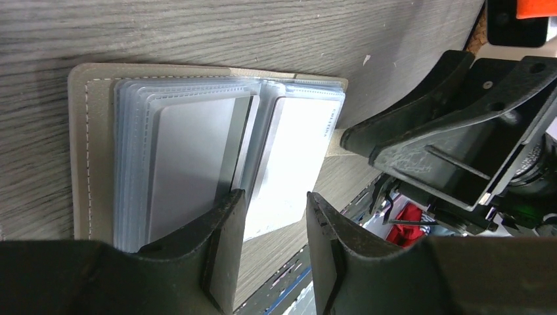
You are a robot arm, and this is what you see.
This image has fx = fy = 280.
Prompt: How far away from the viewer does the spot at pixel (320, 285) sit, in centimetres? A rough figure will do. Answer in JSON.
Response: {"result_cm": 10}

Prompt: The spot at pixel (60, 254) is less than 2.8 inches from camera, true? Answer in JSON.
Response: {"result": true}

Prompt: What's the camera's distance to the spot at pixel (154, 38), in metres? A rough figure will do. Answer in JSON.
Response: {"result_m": 0.09}

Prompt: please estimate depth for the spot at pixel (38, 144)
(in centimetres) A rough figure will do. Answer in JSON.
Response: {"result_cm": 8}

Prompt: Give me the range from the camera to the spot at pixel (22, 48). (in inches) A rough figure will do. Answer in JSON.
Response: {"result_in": 3}

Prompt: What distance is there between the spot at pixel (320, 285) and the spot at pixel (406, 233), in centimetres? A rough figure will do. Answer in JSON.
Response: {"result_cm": 81}

